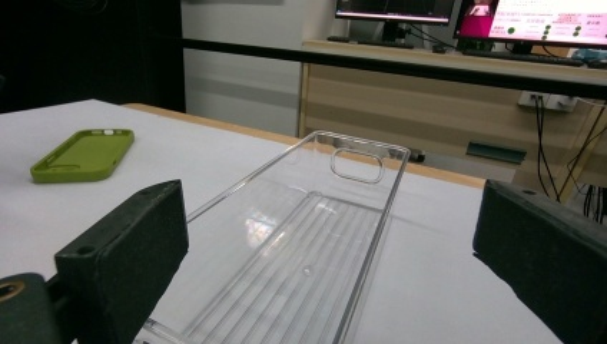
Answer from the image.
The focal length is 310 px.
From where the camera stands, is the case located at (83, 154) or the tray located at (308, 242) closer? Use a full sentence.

Between the case located at (83, 154) and the tray located at (308, 242), the one that comes first in depth is the tray.

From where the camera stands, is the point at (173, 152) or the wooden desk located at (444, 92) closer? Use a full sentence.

Between the point at (173, 152) and the wooden desk located at (444, 92), the one that comes first in depth is the point at (173, 152).

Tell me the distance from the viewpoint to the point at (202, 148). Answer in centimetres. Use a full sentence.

In this image, the depth of the point at (202, 148) is roughly 46.4cm.

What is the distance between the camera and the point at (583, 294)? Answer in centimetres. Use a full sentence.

The point at (583, 294) has a depth from the camera of 6.4cm.

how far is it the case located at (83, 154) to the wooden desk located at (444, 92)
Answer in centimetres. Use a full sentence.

The 3D distance between the case located at (83, 154) and the wooden desk located at (444, 92) comes to 130.8cm.

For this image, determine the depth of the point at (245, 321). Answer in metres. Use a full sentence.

The distance from the camera to the point at (245, 321) is 0.196m.

